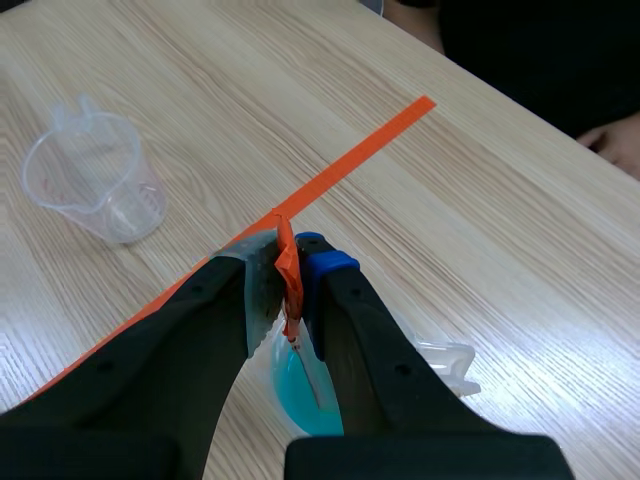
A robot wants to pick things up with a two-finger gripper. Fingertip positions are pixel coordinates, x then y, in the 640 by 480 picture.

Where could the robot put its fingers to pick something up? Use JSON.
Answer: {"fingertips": [[90, 179], [127, 116]]}

